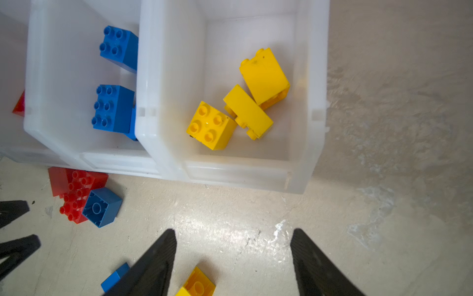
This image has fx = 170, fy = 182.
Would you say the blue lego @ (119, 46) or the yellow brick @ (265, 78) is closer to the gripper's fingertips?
yellow brick

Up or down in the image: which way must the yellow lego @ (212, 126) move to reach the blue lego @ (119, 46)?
up

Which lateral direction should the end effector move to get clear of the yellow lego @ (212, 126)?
right

